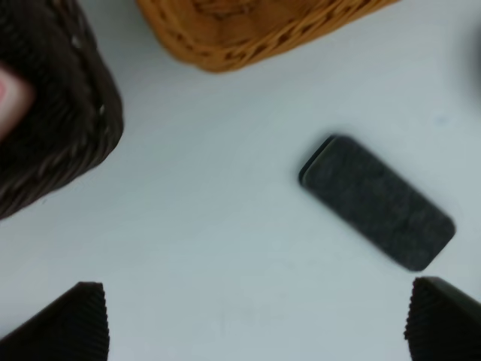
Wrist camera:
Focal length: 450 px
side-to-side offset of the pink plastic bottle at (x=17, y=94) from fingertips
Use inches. 5.0 in left
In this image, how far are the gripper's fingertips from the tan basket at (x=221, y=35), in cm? 18.1 cm
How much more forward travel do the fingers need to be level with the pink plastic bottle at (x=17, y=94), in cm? 15.1 cm
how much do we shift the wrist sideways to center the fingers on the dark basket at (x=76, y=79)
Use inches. 3.1 in left
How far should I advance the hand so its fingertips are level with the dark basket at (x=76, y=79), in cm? 10.7 cm
